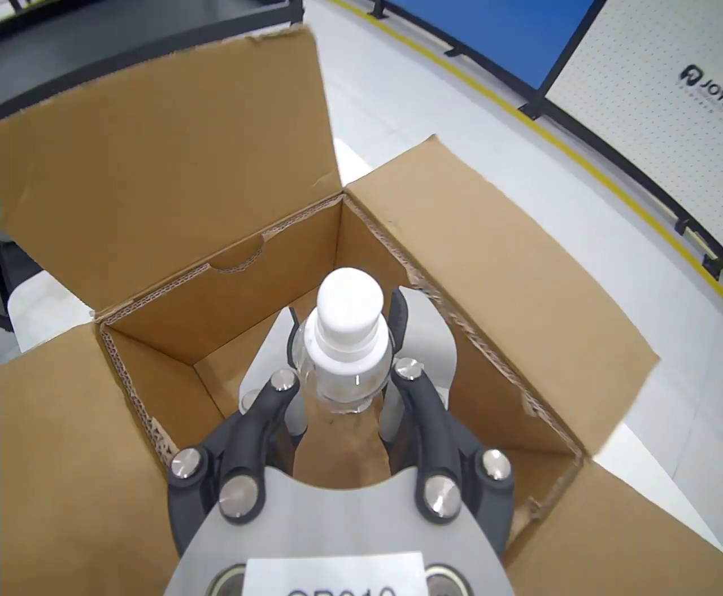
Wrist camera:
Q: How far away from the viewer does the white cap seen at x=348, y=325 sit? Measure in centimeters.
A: 7.5 cm, roughly.
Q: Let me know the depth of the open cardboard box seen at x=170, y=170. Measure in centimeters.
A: Close to 16.6 cm.
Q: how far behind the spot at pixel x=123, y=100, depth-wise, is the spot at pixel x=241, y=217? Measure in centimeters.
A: by 8.0 cm
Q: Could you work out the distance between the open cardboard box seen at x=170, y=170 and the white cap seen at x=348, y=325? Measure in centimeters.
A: 17.1 cm
